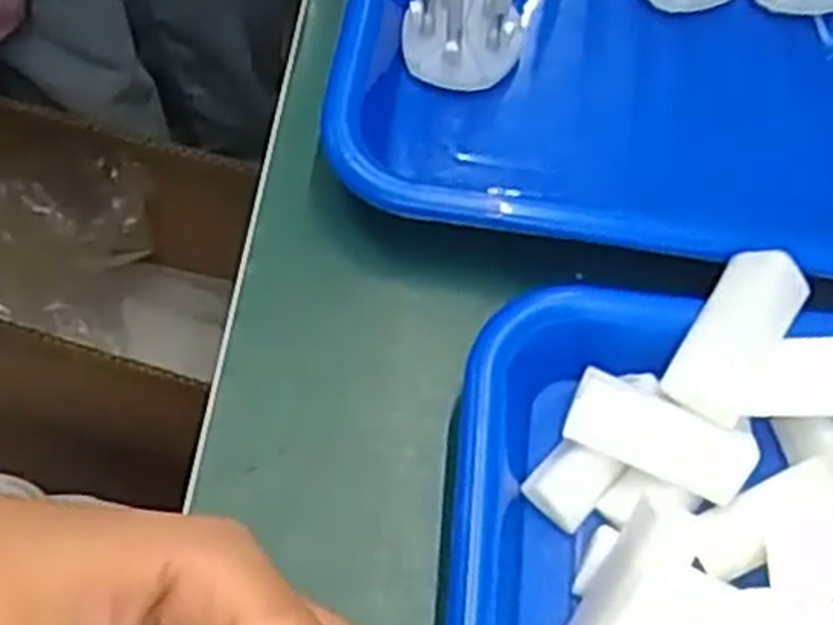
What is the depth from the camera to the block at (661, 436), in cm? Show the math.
Edge pixels: (572, 400), (749, 476)
Actual size across the view ≈ 5.0 cm
Size in pixels = √((749 - 572)² + (476 - 400)²) = 193 px
Focal length ≈ 1060 px
Distance = focal length × actual size / size in pixels = 1060 × 5.0 / 193 = 27.5 cm
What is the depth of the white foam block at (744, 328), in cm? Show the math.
Edge pixels: (781, 251), (693, 413)
Actual size across the view ≈ 4.8 cm
Size in pixels = √((781 - 693)² + (413 - 251)²) = 184 px
Distance = focal length × actual size / size in pixels = 1060 × 4.8 / 184 = 27.7 cm
